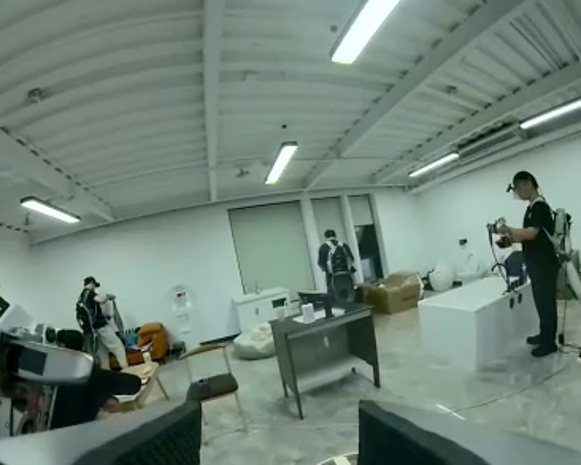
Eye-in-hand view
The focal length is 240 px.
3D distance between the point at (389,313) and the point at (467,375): 2.7 meters
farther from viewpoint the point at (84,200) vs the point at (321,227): The point at (321,227)
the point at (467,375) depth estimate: 1.6 meters
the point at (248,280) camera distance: 4.8 meters
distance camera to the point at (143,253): 4.3 meters
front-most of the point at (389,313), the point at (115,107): The point at (115,107)
